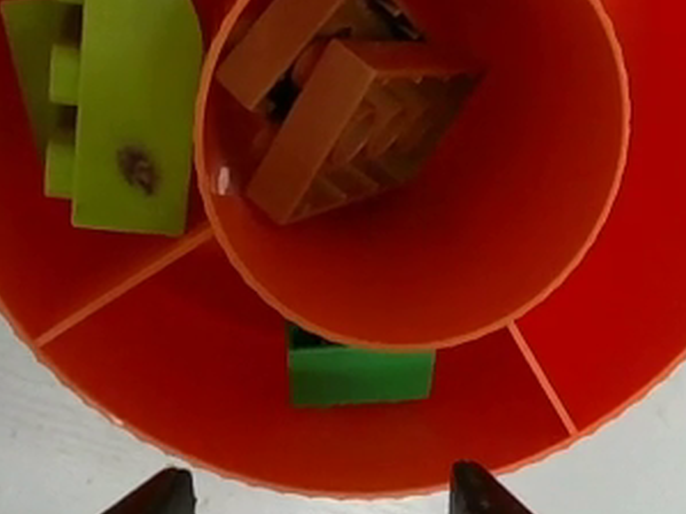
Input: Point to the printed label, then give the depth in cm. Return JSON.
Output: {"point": null, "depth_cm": null}
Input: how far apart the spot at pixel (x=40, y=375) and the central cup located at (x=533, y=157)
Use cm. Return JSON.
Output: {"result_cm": 16.5}
